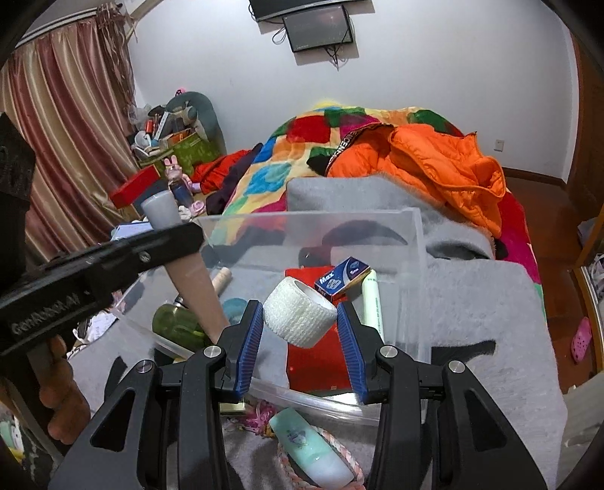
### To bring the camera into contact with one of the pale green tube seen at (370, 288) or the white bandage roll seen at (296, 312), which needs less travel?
the white bandage roll

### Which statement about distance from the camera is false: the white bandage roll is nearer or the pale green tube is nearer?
the pale green tube is nearer

